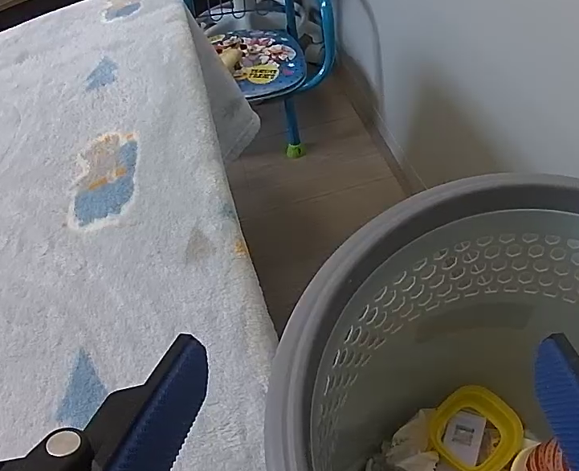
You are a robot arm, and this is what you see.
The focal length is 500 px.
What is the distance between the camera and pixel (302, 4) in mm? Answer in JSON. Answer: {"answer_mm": 1117}
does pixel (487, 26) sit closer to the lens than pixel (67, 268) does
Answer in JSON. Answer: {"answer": false}
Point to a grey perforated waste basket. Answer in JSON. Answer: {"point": [530, 199]}
